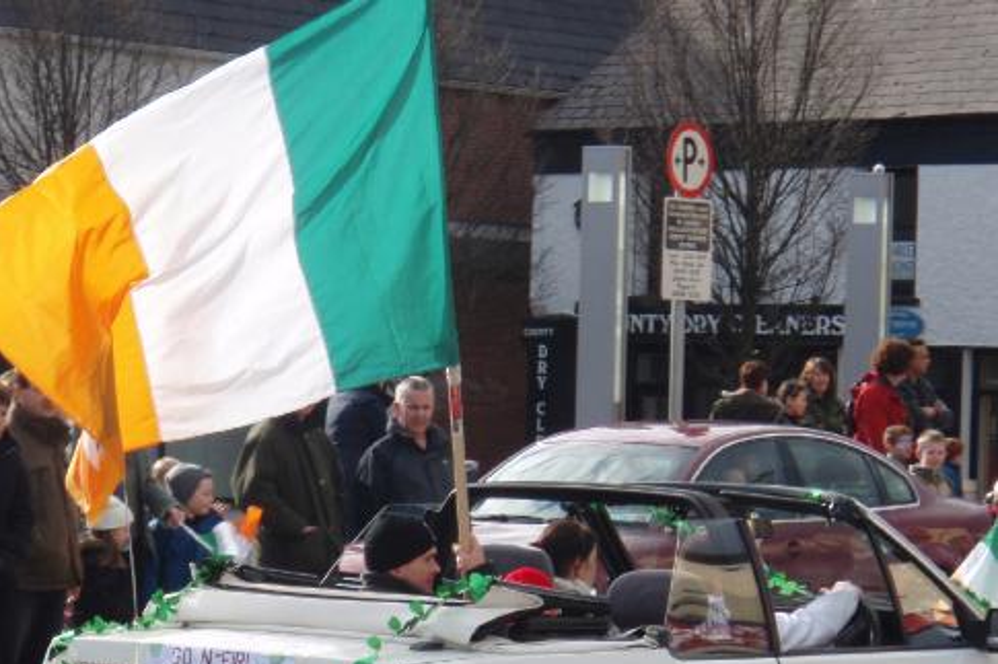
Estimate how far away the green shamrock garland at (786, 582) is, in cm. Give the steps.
Endpoints: (763, 567), (811, 594)
Physical size ≈ 20.2 cm
Size in pixels = √((811 − 763)² + (594 − 567)²) = 55 px
Focal length ≈ 2580 px
Distance from the camera = focal length × physical size / size in pixels = 2580 × 20.2 / 55 = 947.6 cm
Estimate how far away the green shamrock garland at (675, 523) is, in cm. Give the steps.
Endpoints: (649, 514), (695, 530)
Physical size ≈ 16.4 cm
Size in pixels = √((695 − 649)² + (530 − 514)²) = 49 px
Distance from the camera = focal length × physical size / size in pixels = 2580 × 16.4 / 49 = 863.5 cm
